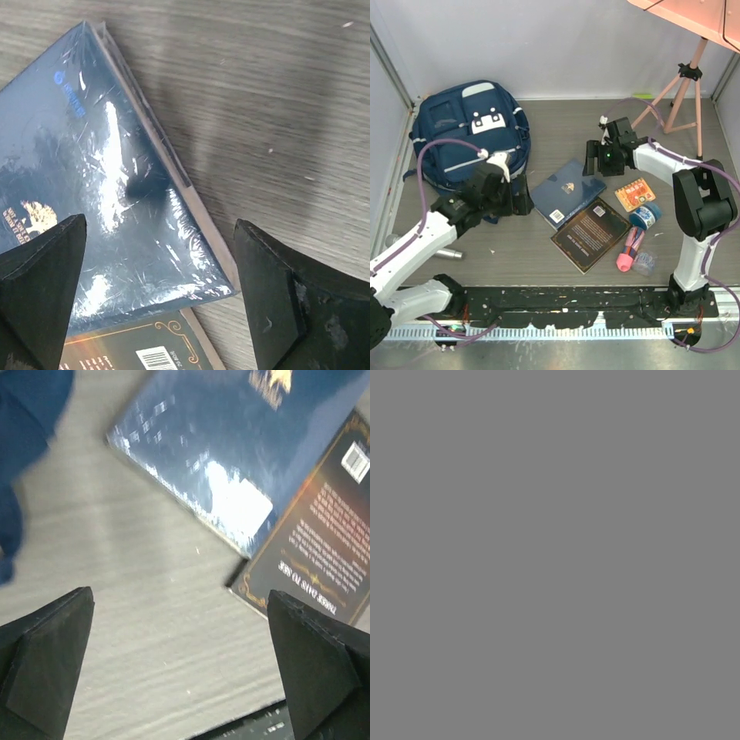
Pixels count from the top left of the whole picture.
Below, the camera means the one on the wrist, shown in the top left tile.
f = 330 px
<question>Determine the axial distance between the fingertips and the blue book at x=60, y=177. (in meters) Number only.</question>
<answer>0.034</answer>
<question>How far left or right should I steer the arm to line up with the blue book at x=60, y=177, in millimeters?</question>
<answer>left by 53</answer>
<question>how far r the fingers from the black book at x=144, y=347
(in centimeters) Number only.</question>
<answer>11.2</answer>
